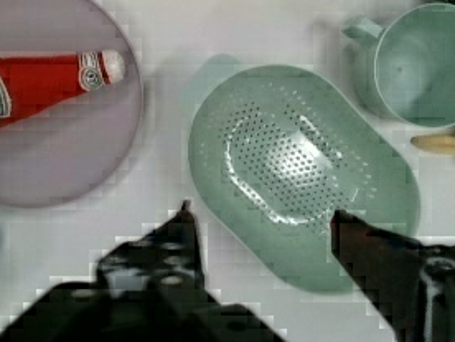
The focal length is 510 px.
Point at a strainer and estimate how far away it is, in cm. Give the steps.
Location: (290, 159)
Endpoints: (237, 236), (359, 115)
Apparent span = √((359 - 237)² + (236 - 115)²) = 172 px
Actual span ≈ 17.9 cm
Distance = focal length · actual span / apparent span = 510 · 17.9 / 172 = 53.1 cm
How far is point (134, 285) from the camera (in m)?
0.112
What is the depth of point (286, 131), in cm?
55.2
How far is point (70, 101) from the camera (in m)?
0.575
